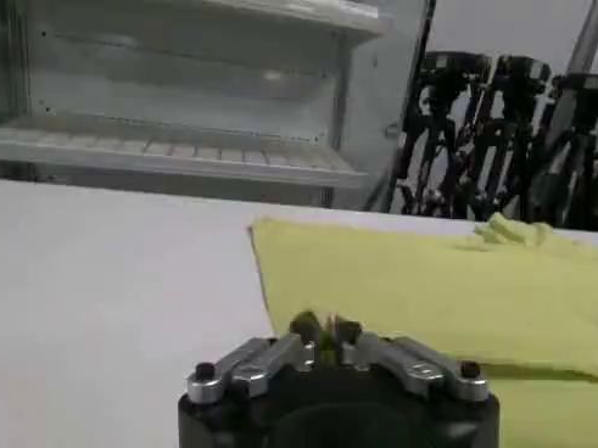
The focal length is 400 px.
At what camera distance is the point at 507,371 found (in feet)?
0.843

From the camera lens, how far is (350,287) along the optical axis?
33.3cm

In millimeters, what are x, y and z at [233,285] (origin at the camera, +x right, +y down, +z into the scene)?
(-51, 47, 310)

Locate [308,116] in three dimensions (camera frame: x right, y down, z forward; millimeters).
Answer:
(26, -287, 1075)

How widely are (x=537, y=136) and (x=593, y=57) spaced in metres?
0.566

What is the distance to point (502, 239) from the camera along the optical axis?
50.0 centimetres

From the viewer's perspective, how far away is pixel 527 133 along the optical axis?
1320 millimetres

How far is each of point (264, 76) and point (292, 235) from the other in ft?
2.353

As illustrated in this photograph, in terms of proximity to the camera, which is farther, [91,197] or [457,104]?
[457,104]

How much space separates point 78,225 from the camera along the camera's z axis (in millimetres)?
370

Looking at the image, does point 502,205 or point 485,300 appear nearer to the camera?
point 485,300

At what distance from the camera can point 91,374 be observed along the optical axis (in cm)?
20.7

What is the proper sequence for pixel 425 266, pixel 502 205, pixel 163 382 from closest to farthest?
pixel 163 382
pixel 425 266
pixel 502 205

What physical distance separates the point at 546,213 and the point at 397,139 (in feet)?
2.655

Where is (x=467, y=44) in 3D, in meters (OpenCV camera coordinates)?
(0.637, -0.680, 1.519)

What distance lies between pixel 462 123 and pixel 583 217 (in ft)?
1.918

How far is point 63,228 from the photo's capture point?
36.0cm

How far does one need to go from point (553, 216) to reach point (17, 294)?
58.18 inches

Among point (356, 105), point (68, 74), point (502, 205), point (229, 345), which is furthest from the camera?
point (502, 205)

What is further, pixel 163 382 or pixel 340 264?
pixel 340 264

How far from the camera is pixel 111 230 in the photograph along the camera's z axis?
14.53 inches

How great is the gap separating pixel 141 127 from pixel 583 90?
4.347 feet

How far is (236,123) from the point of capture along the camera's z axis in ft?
3.422
